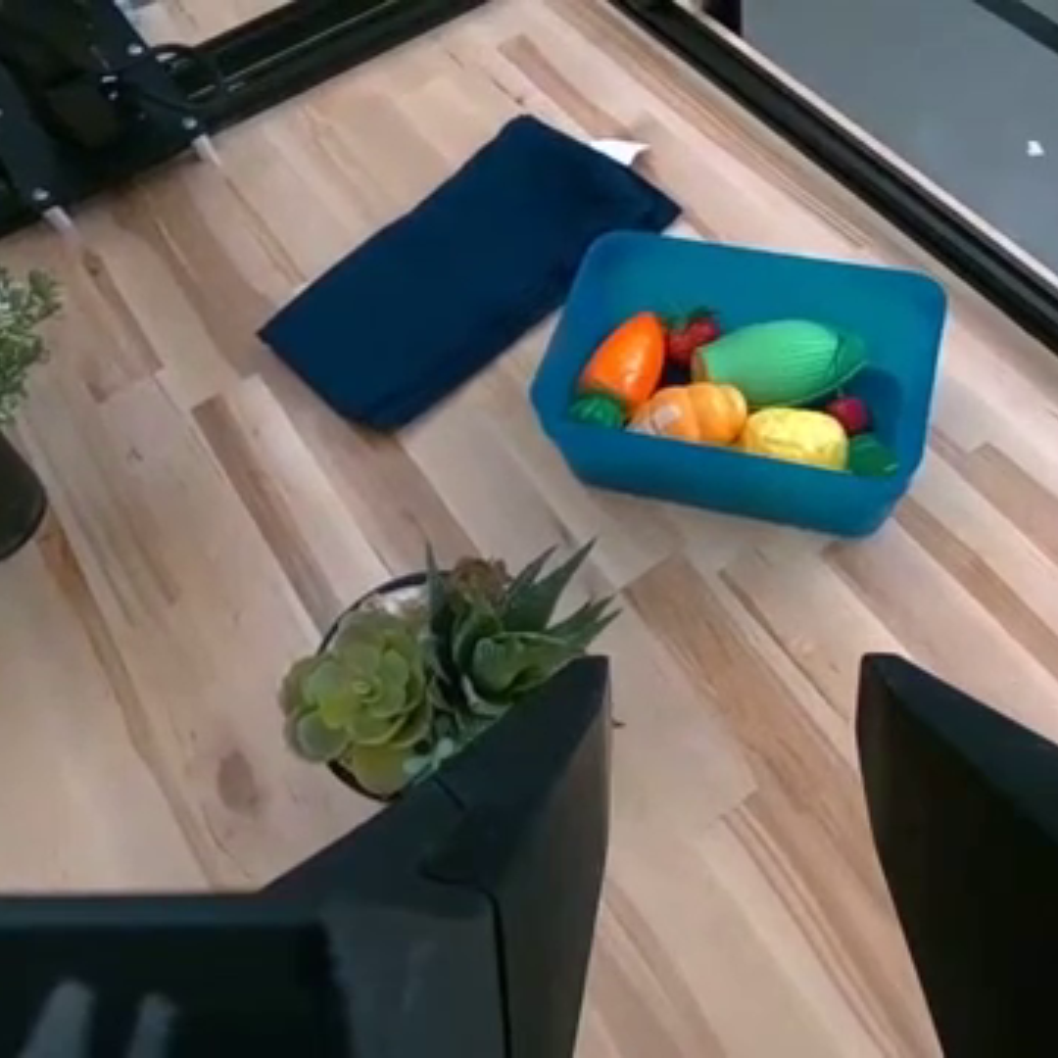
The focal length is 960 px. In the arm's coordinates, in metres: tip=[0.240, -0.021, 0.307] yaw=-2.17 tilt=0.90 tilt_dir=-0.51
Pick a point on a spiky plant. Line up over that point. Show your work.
Spiky plant: pixel (439, 674)
Going straight down, the gripper lands at: (768, 978)
Error right in the image ≈ -0.122 m
Error up in the image ≈ 0.101 m
Image right, in the arm's axes = (cos(yaw), sin(yaw)) = (cos(-2.17), sin(-2.17)) = (-0.564, -0.826)
Image up, in the arm's axes = (-sin(yaw), cos(yaw)) = (0.826, -0.564)
Move = error right * image right + error up * image up = -0.122 * (-0.564, -0.826) + 0.101 * (0.826, -0.564) = (0.152, 0.044) m
Goal = tip + move = (0.240, -0.021) + (0.152, 0.044) = (0.392, 0.023) m
Distance to move = sqrt(0.152^2 + 0.044^2) = 0.158 m
Already lined up (within 0.02 m)? 0.158 >= 0.02, so no
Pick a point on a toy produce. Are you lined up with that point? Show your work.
Toy produce: pixel (730, 401)
Going straight down, the gripper lands at: (768, 978)
Error right in the image ≈ -0.005 m
Error up in the image ≈ 0.254 m
Image right, in the arm's axes = (cos(yaw), sin(yaw)) = (cos(-2.17), sin(-2.17)) = (-0.564, -0.826)
Image up, in the arm's axes = (-sin(yaw), cos(yaw)) = (0.826, -0.564)
Move = error right * image right + error up * image up = -0.005 * (-0.564, -0.826) + 0.254 * (0.826, -0.564) = (0.213, -0.139) m
Goal = tip + move = (0.240, -0.021) + (0.213, -0.139) = (0.453, -0.160) m
Distance to move = sqrt(0.213^2 + (-0.139)^2) = 0.254 m
Lined up (within 0.02 m)? 0.254 >= 0.02, so no
